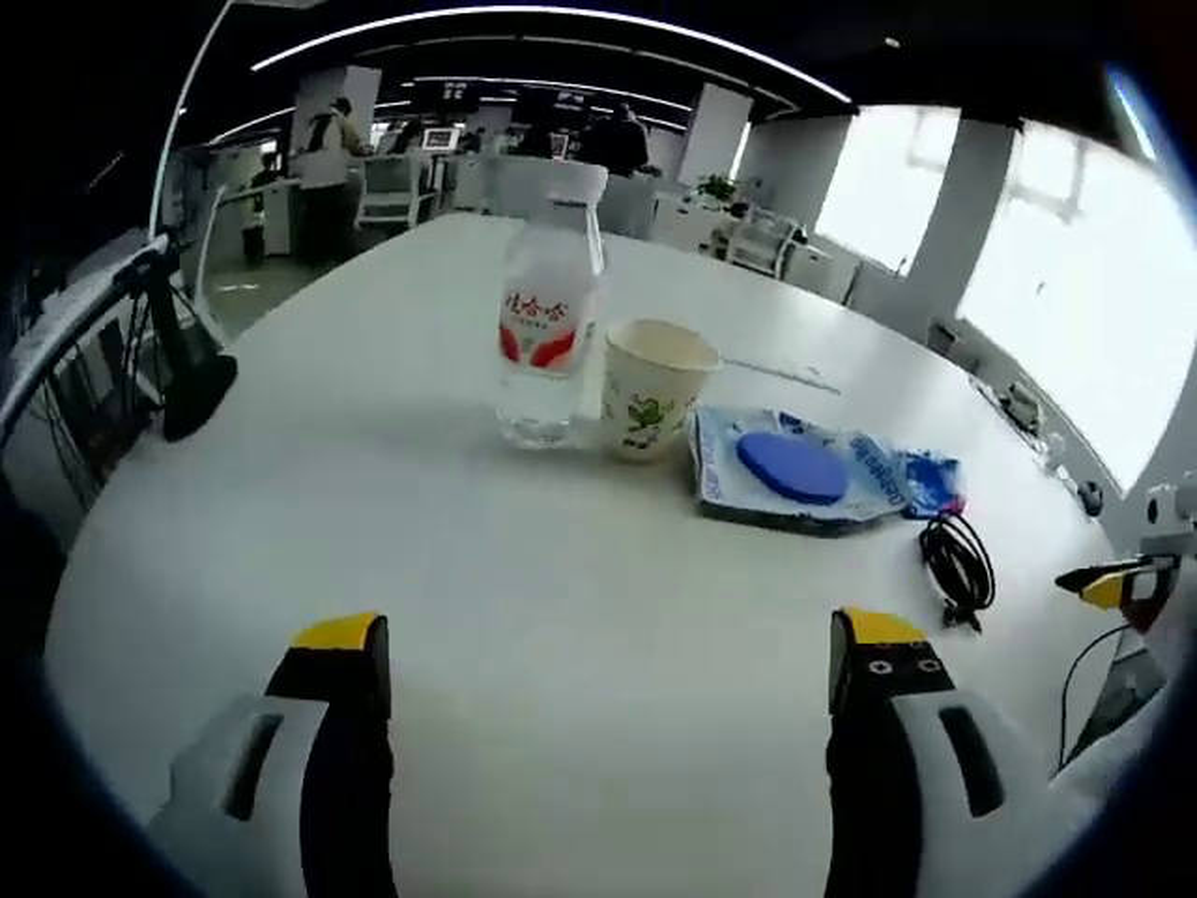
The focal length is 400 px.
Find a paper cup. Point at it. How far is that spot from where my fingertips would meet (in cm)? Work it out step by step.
Where the fingertips would meet: pixel (603, 598), depth: about 12.4 cm
Paper cup: pixel (679, 369), depth: about 21.4 cm
Forward = object depth - fingertip depth = 21.4 - 12.4 = 9.0 cm
Right of the fingertips: about 4.0 cm
Down from the fingertips: about -9.2 cm
Distance = sqrt(forward^2 + right^2 + down^2) = sqrt(9.0^2 + 4.0^2 + (-9.2)^2) = 13.5 cm
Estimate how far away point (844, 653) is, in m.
0.07
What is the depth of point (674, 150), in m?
4.36
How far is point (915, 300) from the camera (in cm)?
115.9
